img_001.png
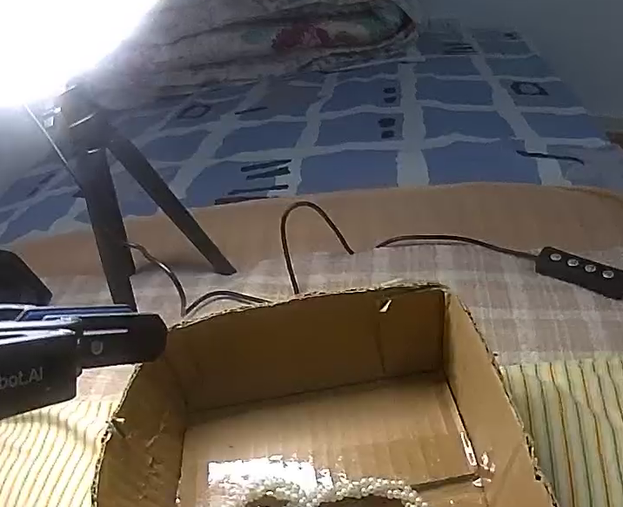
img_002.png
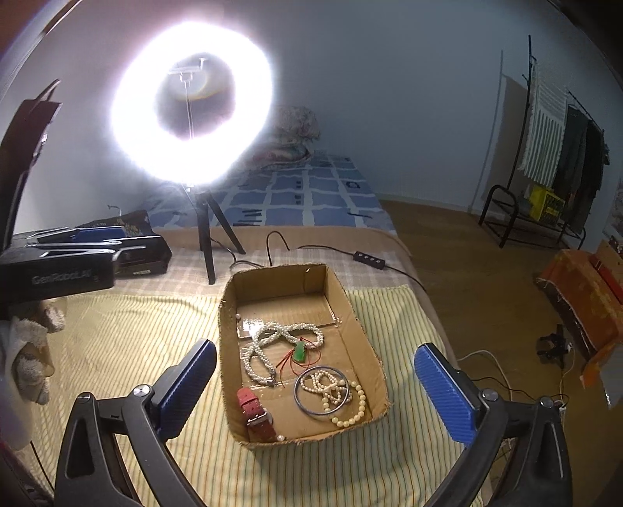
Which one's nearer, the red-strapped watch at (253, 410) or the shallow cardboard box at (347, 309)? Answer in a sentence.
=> Comparing how far the red-strapped watch at (253, 410) and the shallow cardboard box at (347, 309) are from the camera, the nearer is the red-strapped watch.
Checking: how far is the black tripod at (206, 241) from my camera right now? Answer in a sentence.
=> Looking through the camera, the black tripod at (206, 241) is about 17.0 inches away.
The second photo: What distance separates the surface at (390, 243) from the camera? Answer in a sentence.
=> The distance from the camera to the surface at (390, 243) is 23.4 inches.
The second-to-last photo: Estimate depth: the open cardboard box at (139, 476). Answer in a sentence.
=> The camera sees the open cardboard box at (139, 476) at a depth of 9.2 inches.
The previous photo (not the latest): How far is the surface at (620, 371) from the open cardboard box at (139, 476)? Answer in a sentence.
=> The straight-line distance between the surface at (620, 371) and the open cardboard box at (139, 476) is 10.7 inches.
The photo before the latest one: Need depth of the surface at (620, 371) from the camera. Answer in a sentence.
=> The estimated depth of the surface at (620, 371) from the camera is 10.7 inches.
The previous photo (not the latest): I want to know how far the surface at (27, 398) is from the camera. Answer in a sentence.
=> The image puts the surface at (27, 398) at a depth of 4.5 inches.
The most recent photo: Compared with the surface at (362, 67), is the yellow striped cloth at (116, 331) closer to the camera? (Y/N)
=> Y
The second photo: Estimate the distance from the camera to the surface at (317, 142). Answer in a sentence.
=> The surface at (317, 142) appears at a camera distance of 57.6 inches.
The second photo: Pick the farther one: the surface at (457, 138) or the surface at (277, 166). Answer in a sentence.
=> Of the surface at (457, 138) and the surface at (277, 166), the one sitting further away is the surface at (457, 138).
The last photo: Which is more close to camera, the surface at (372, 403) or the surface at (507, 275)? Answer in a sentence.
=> Of the two, the surface at (372, 403) and the surface at (507, 275), the one nearest the camera is the surface at (372, 403).
